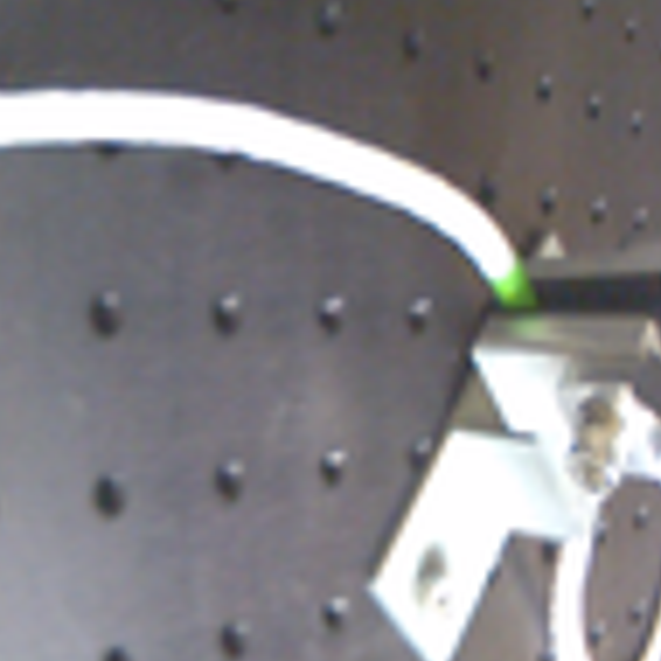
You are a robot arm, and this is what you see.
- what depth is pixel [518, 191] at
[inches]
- 7.5in.
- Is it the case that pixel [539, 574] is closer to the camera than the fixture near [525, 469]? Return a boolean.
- False
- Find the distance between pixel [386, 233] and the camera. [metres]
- 0.164m.
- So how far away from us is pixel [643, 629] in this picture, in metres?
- 0.227m.
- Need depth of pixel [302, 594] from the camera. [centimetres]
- 15.0cm.
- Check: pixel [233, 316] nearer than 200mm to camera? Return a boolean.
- True
